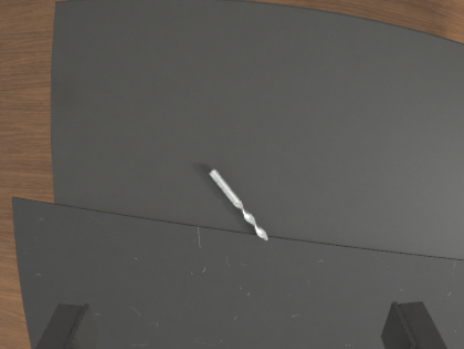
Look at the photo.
From the viewpoint of this photo, pixel (341, 204) is 0.27 m away.
The camera sees pixel (377, 342) at a depth of 0.30 m.
Measured in 3D, the distance from pixel (347, 305) to pixel (341, 204) is 0.09 m.
The camera sees pixel (126, 76) at a depth of 0.24 m.
The difference in camera distance, pixel (8, 324) minus pixel (347, 305), is 0.75 m.
Looking through the camera, pixel (239, 16) is about 0.23 m away.
From the lens, pixel (340, 211) is about 0.27 m away.
Taking depth into account, pixel (239, 16) and pixel (377, 342) are 0.30 m apart.
